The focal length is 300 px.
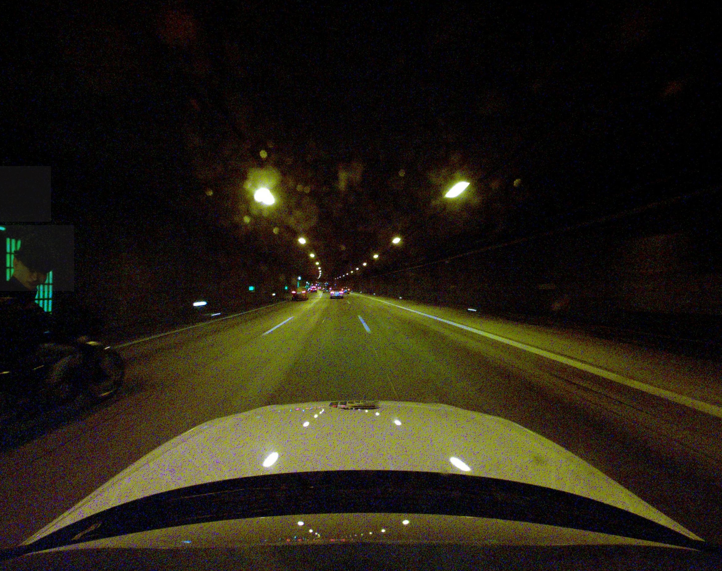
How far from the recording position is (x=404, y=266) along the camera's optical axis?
3716cm

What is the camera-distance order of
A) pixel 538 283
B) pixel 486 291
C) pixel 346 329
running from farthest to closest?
pixel 486 291, pixel 538 283, pixel 346 329

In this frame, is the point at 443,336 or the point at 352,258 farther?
the point at 352,258

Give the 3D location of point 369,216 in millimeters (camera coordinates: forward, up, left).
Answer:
(15285, 3425, -352)

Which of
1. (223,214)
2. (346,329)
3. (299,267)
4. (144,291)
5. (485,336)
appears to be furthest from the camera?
(299,267)

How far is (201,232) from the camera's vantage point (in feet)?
53.5

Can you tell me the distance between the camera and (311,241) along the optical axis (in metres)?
24.2

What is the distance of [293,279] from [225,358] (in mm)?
50298

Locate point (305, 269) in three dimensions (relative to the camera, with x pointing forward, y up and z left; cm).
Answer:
(6337, 338, 1181)

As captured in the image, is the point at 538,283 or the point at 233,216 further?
the point at 233,216

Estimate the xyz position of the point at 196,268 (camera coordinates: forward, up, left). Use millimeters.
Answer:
(15875, 905, 8852)

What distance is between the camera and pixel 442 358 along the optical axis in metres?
6.30

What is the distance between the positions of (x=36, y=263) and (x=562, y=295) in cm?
1642

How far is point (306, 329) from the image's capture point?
1093 cm

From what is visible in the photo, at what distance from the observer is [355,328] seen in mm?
11032

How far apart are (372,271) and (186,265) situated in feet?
168

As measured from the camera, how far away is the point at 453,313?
54.3 feet

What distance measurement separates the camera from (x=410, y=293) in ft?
117

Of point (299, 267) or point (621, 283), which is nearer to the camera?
point (621, 283)

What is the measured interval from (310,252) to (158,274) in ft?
66.5

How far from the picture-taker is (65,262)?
323 inches

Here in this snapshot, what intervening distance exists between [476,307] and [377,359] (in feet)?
45.2

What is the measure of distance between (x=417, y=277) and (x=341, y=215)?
19244 mm
